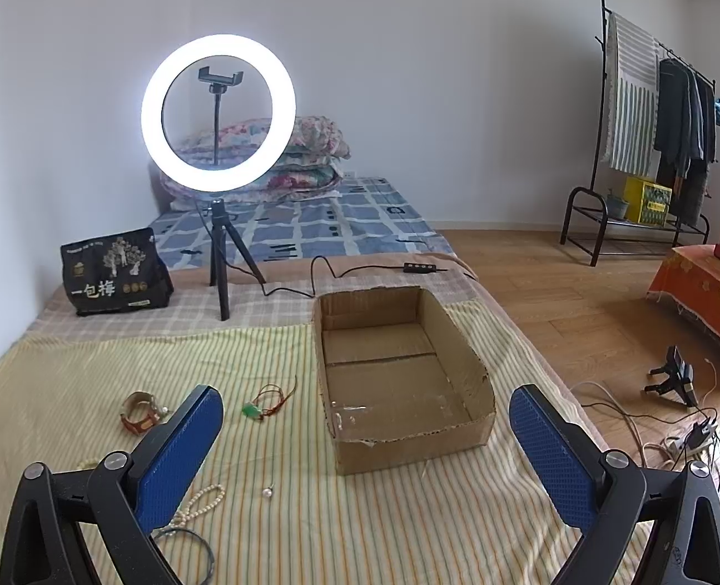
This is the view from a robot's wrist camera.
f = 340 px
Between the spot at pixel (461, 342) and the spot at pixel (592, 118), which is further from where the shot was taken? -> spot at pixel (592, 118)
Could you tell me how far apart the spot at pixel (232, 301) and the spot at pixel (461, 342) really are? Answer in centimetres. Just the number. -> 40.3
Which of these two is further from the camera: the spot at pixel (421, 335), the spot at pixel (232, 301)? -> spot at pixel (232, 301)
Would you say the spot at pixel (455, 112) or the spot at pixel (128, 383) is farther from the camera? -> spot at pixel (455, 112)
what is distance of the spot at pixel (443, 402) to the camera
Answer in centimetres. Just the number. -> 37.4
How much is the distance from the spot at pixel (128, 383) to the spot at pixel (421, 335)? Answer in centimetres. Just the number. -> 43.1
